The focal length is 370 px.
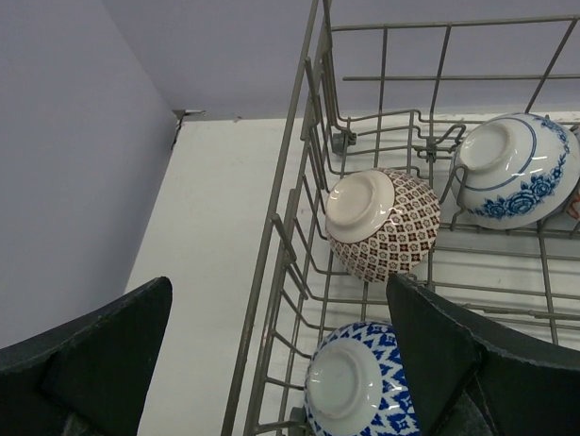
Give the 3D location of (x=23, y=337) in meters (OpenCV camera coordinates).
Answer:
(-0.266, 0.119, 0.369)

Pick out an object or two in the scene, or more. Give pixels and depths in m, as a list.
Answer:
- blue-patterned bowl (360, 386): 0.254 m
- brown-patterned bowl (384, 223): 0.307 m

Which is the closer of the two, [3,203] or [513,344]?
[513,344]

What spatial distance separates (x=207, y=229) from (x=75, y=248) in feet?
0.497

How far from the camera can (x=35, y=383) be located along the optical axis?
0.071m

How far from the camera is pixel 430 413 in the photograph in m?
0.102

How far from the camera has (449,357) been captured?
0.294 feet

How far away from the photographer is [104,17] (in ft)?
1.504

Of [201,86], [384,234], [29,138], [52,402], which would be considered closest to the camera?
[52,402]

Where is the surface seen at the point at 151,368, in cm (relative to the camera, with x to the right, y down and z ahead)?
(-4.8, 5.2, 12.6)

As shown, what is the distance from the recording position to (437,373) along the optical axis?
0.319 feet

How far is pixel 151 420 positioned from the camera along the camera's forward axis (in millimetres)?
385

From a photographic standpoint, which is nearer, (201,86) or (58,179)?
(58,179)

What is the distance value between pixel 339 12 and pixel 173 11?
201mm

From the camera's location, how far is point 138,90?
20.69 inches

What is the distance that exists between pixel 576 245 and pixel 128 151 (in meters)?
0.548

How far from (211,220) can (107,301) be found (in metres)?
0.169

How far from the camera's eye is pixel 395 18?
0.407 m
